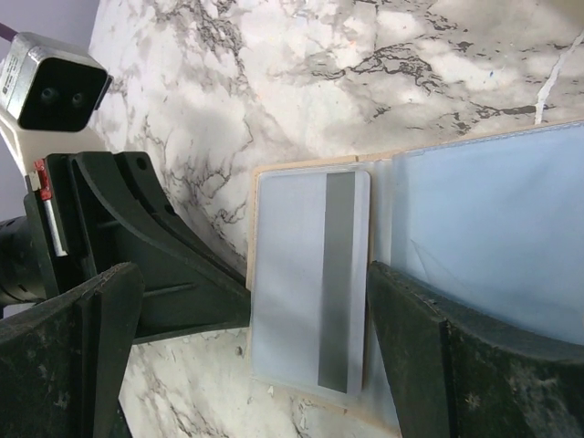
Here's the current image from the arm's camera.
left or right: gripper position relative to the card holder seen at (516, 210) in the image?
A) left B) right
A)
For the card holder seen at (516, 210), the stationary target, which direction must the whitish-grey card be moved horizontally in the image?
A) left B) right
B)
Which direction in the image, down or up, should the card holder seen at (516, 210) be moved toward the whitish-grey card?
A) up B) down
B)
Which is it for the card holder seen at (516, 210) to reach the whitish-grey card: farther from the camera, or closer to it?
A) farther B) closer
A)
